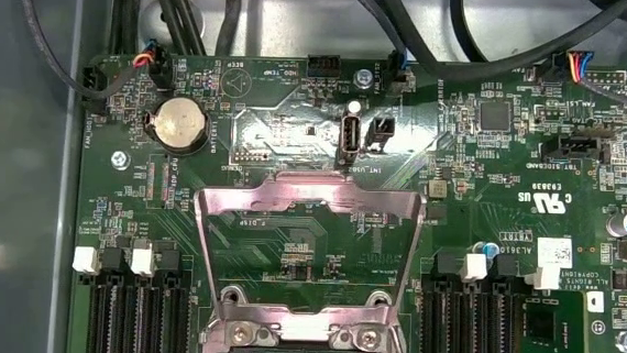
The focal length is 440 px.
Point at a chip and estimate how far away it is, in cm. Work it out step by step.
Location: (493, 112)
Opposite edges: (495, 101), (495, 130)
Apparent span = 130 − 101 = 29 px
Real span ≈ 1.1 cm
Distance from the camera = focal length × real span / apparent span = 440 × 1.1 / 29 = 16.7 cm
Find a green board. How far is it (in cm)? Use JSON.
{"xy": [305, 257], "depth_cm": 16.6}
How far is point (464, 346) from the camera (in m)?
0.158
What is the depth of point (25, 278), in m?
0.143
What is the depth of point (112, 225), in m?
0.169
